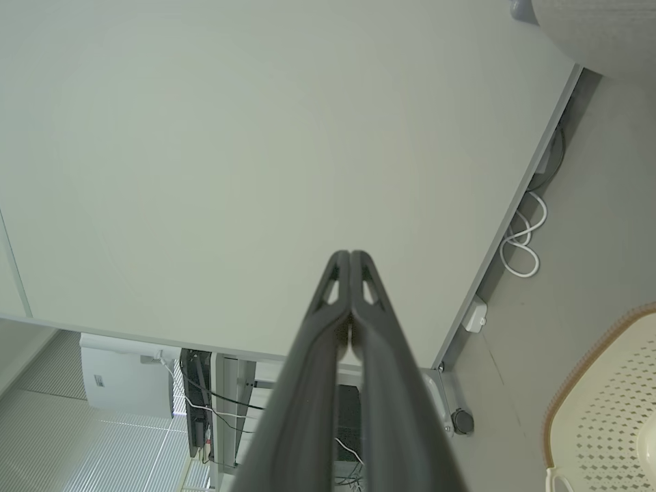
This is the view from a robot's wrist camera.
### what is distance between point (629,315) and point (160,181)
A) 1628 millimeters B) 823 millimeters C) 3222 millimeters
B)

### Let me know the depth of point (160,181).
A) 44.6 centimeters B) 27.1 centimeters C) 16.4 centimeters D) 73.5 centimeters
D)

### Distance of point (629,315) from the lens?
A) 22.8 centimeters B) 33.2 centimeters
B)

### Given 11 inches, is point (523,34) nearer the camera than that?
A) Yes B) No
B)

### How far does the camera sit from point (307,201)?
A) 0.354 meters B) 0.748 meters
B)

